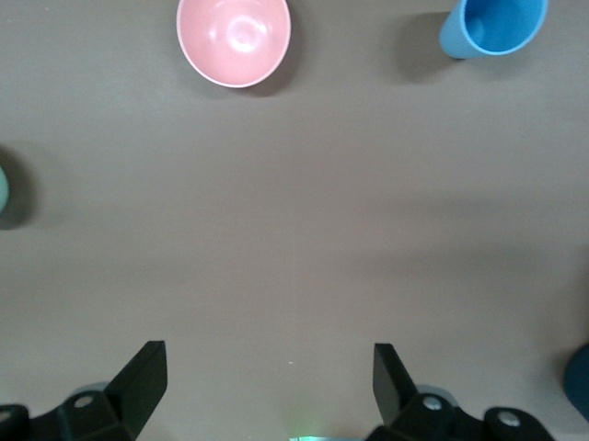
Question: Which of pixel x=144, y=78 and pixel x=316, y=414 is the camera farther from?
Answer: pixel x=316, y=414

